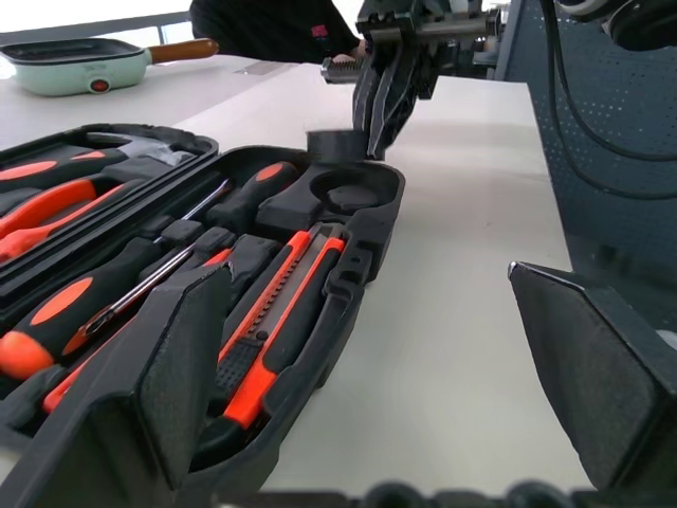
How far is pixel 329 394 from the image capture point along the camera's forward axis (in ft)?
0.544

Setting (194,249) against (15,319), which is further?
(194,249)

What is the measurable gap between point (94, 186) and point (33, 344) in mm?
150

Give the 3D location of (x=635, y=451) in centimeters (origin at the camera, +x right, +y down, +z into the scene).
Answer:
(4.4, 2.9, 6.2)

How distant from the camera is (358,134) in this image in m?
0.280

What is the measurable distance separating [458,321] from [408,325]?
25 millimetres

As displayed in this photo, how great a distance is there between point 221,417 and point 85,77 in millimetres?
584

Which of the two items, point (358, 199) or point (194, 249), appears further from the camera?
point (358, 199)

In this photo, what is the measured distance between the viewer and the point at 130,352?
0.063m

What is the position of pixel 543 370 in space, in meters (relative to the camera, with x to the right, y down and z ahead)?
(0.043, 0.025, 0.089)

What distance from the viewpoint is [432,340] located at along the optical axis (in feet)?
0.624

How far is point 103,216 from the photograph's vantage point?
22.6 centimetres

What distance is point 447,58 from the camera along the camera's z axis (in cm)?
25.4

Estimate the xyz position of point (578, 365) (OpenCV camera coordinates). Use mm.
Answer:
(43, 20, 75)

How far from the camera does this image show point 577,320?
0.075 m

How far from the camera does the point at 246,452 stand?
0.406 ft

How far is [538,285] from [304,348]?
0.095 metres

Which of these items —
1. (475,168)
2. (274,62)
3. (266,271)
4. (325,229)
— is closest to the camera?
(266,271)

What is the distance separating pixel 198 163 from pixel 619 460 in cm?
29.0

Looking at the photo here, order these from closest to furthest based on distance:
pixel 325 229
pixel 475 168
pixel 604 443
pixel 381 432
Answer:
pixel 604 443
pixel 381 432
pixel 325 229
pixel 475 168

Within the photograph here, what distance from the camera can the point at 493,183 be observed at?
1.109 feet

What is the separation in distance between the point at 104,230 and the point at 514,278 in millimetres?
201

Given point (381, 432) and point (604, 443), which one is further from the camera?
point (381, 432)
